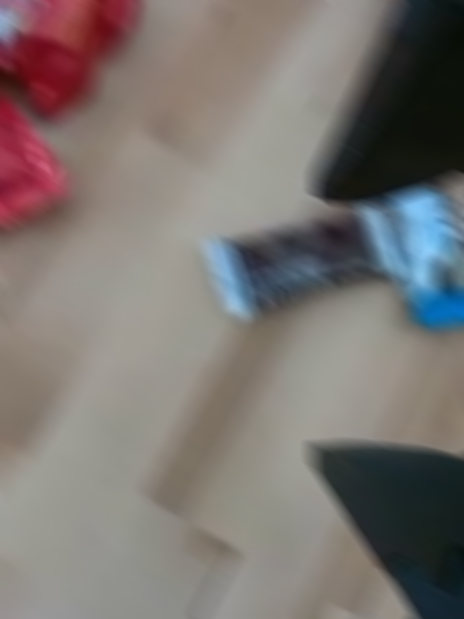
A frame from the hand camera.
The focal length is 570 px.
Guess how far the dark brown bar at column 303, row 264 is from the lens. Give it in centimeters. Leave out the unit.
23.5
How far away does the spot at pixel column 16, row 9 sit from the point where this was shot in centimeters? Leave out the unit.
23.0
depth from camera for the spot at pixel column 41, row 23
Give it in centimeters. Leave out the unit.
22.8
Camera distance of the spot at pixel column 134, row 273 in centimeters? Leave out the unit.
23.5
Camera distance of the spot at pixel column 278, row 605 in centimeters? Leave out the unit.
21.3
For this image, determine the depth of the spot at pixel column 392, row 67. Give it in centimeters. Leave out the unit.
7.6
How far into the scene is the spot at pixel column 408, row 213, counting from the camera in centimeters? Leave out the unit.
24.1
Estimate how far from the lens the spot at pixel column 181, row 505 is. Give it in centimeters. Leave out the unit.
21.7
